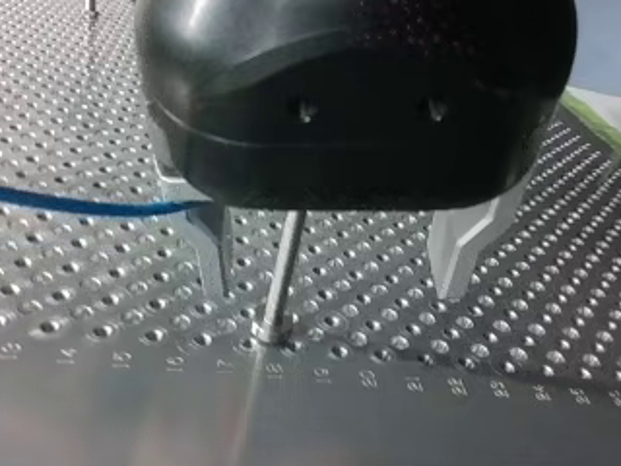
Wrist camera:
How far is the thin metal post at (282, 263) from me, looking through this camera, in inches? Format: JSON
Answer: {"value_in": 9.3}
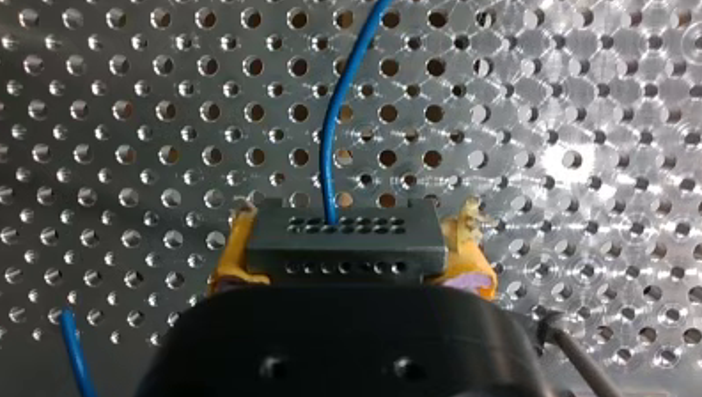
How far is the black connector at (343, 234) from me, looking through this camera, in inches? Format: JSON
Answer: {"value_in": 4.6}
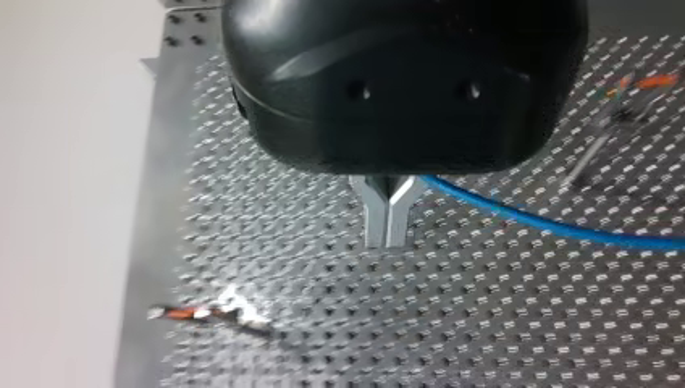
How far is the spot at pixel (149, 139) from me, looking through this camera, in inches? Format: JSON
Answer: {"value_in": 20.2}
